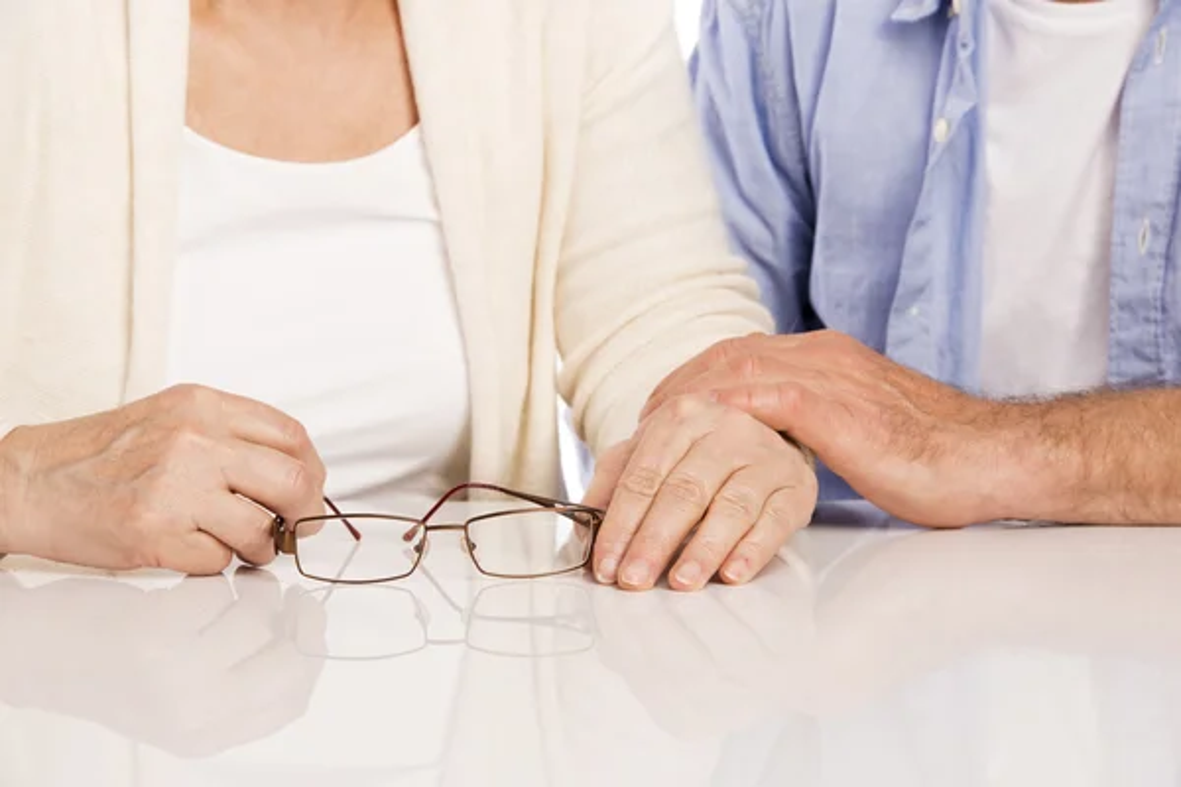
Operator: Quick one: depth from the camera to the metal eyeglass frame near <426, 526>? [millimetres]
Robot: 977
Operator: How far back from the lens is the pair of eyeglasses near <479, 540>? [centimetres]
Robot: 107.6
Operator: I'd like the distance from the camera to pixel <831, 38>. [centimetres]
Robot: 154.4
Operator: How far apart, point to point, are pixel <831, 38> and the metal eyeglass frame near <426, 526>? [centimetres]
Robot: 66.5
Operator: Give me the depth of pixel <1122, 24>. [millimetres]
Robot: 1461
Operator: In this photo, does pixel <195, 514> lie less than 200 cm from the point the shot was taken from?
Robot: Yep.
